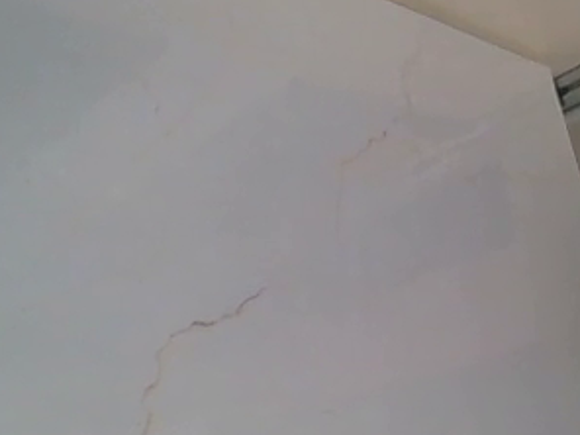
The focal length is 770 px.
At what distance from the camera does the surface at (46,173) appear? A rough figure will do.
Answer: 33 centimetres
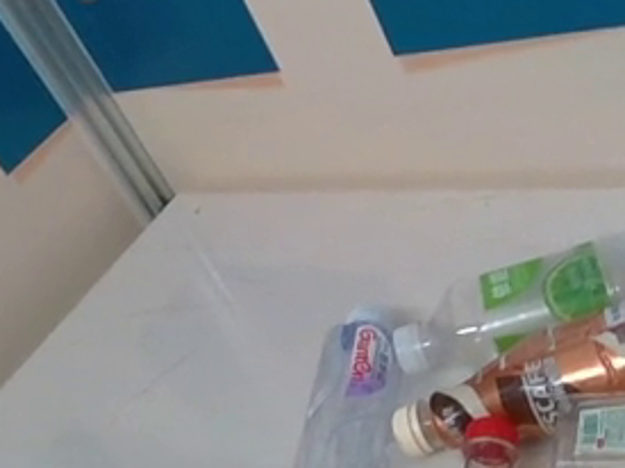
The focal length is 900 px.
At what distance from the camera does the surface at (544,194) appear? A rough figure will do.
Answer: 71 centimetres
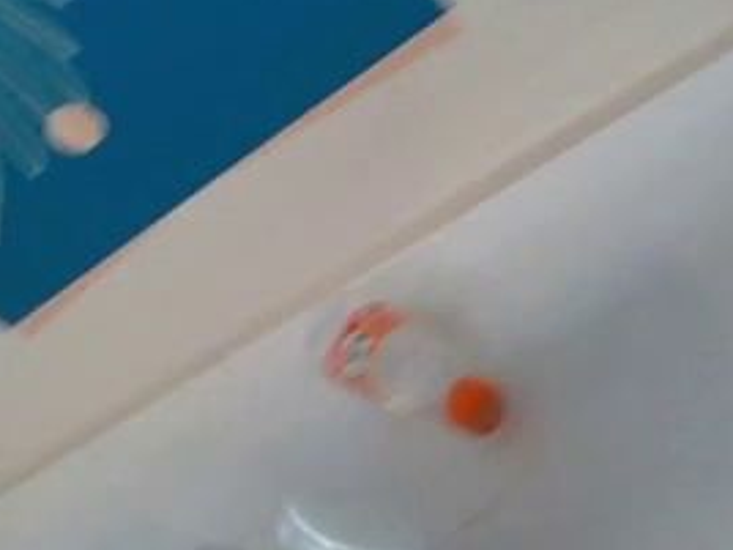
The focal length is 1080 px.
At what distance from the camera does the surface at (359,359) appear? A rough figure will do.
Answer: 62 centimetres
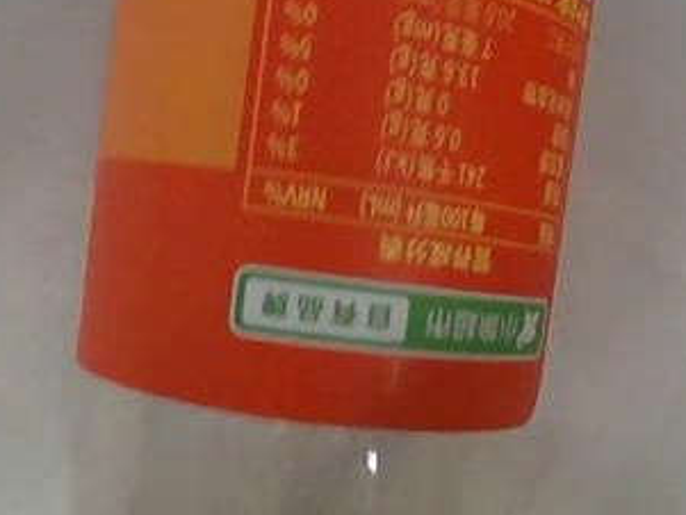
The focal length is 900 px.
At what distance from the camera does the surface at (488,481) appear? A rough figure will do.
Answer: 14 centimetres
